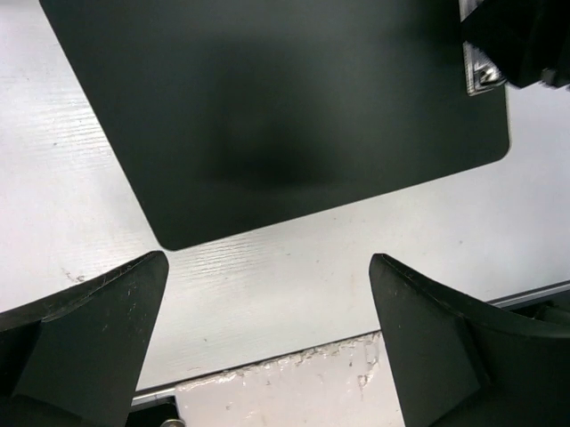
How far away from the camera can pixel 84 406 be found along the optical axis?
0.088 meters

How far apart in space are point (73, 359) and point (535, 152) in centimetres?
53.5

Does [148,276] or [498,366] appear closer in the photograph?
[498,366]

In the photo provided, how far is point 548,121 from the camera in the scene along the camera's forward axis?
0.439m

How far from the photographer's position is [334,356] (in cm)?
42.9

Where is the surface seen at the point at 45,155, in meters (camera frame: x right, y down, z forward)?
(-0.217, -0.059, 0.315)

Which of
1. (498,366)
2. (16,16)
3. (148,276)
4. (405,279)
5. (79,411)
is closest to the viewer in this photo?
(498,366)

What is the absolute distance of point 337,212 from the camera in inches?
15.46

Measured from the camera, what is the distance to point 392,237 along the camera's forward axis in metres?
0.417

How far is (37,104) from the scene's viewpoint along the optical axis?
30.7 centimetres

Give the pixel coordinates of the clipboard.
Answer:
[285, 116]

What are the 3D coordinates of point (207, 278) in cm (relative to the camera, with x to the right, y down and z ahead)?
(-7.9, 6.4, 37.1)

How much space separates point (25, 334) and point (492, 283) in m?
0.525

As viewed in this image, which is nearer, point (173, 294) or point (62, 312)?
point (62, 312)

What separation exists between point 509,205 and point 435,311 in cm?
44.6

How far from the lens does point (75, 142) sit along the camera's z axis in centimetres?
31.9

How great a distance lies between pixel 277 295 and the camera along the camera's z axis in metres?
0.395

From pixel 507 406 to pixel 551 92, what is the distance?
20.05 inches
